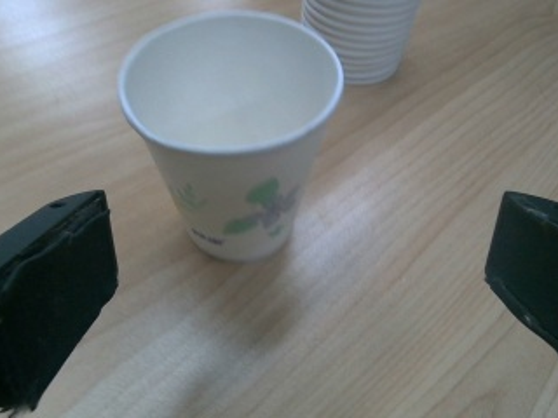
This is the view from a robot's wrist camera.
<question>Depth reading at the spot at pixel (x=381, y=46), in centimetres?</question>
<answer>23.0 cm</answer>
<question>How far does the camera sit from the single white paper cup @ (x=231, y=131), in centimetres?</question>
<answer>17.5 cm</answer>
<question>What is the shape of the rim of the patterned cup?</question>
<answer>The rim of the cup is circular.</answer>
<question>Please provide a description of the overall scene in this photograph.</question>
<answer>A white paper cup with a green and purple plant design stands upright on a light wood-grain surface. Part of a stack of white cups is visible behind it at the top of the image. Two dark gripper fingers extend into view from the left and right edges.</answer>
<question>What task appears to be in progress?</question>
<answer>Possibly picking up or stacking paper cups.</answer>
